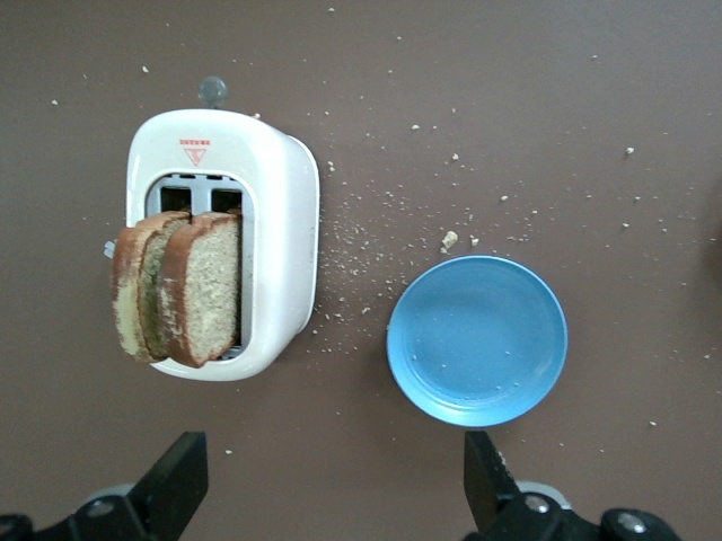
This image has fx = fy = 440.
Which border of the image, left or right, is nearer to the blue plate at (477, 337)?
right

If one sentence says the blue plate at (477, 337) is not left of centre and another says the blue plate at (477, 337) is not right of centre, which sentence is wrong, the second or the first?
the second

